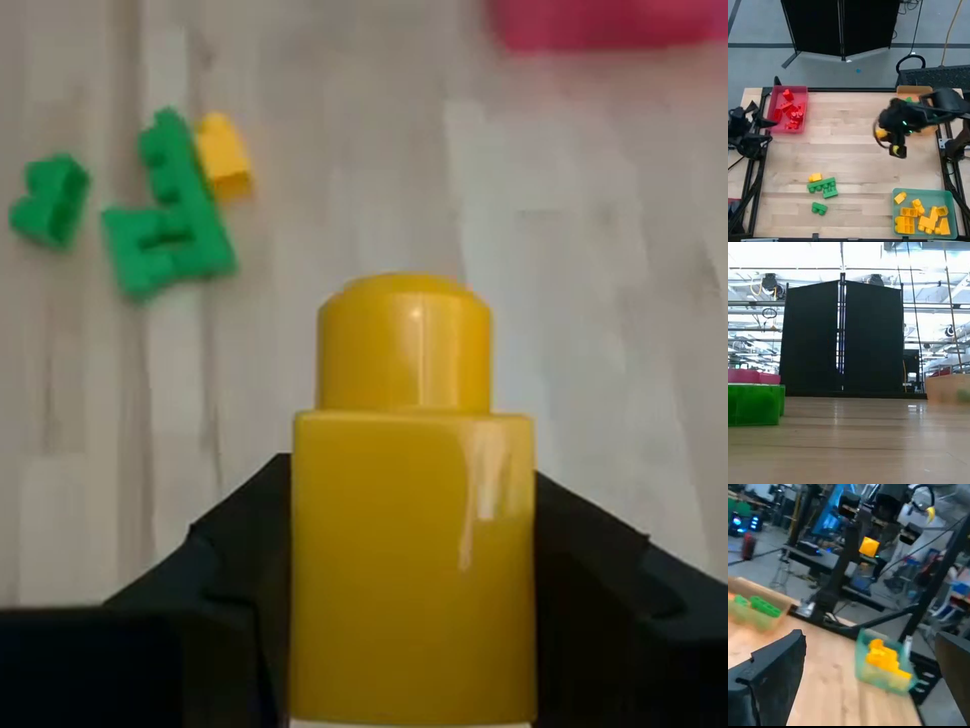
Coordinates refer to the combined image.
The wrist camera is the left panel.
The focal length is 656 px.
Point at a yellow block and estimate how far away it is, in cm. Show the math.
Location: (402, 529)
Opposite edges: (291, 497), (534, 502)
Apparent size = √((534 - 291)² + (502 - 497)²) = 243 px
Real size ≈ 3.0 cm
Distance from the camera = focal length · real size / apparent size = 656 · 3.0 / 243 = 8.1 cm
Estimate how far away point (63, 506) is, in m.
0.457
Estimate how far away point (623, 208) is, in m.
0.498
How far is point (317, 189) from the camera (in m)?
0.504
